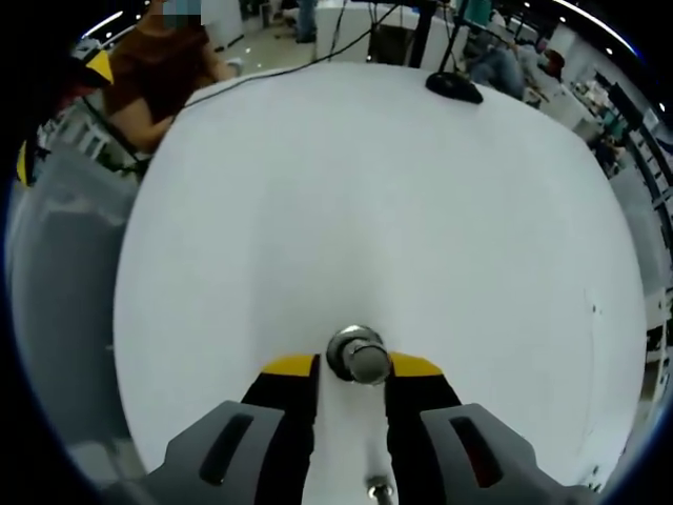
Prompt: What's the depth to the large washer near [334, 352]? A rough figure will do. Tell me briefly.
Response: Somewhere near 0.13 meters.

Prompt: Is the separation between the spot at [502, 136] and the camera under 0.14 meters? Return a boolean.
Response: False

Prompt: Depth check: which is nearer the camera, the spot at [257, 330] or the spot at [362, 193]? Tell me briefly.
Response: The spot at [257, 330] is nearer.

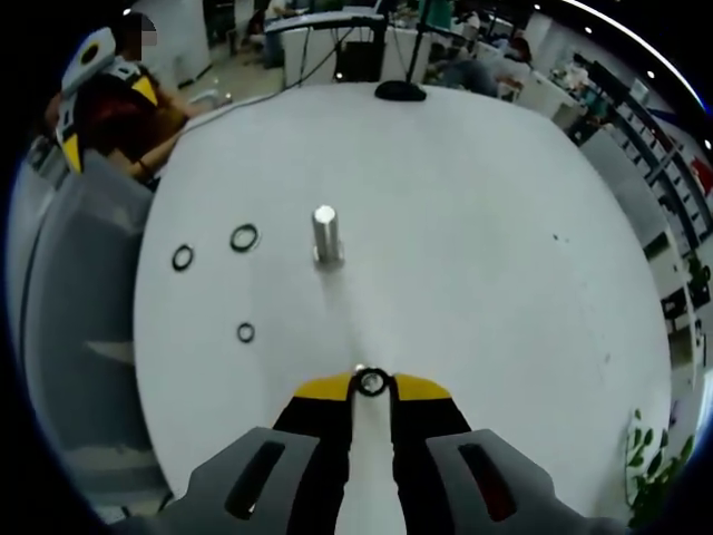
Prompt: What's the depth to the spot at [453, 101]? A rough figure will do. Tell me briefly.
Response: Somewhere near 0.42 meters.

Prompt: Is the separation between the spot at [188, 171] and the camera under 0.2 meters? Return a boolean.
Response: False

Prompt: Depth check: which is nearer the camera, the spot at [460, 103] or the spot at [349, 107]? Tell me briefly.
Response: The spot at [349, 107] is nearer.

